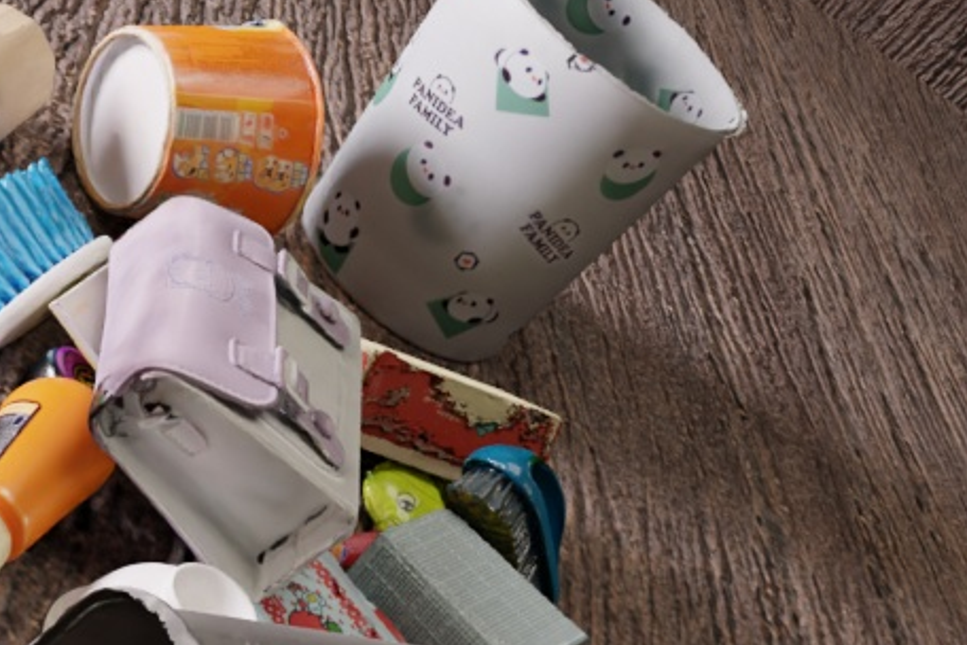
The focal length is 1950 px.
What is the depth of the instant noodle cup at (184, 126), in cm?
127.1
